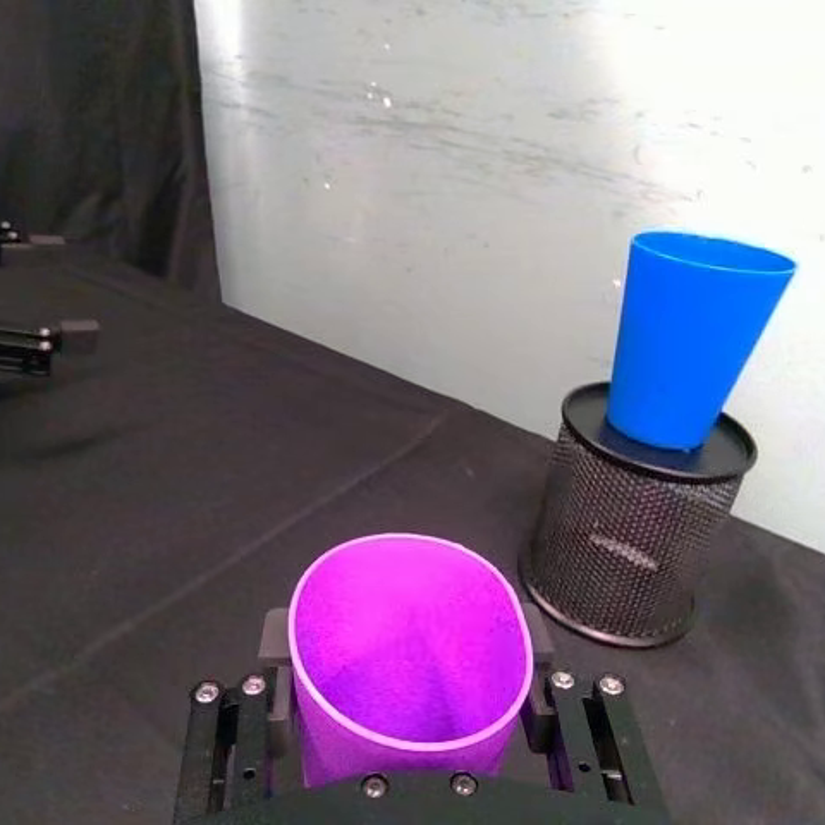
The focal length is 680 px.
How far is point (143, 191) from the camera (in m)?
0.894
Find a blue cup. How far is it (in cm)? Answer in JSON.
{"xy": [702, 296], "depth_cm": 25.5}
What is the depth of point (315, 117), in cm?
89.3
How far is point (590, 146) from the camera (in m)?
0.688
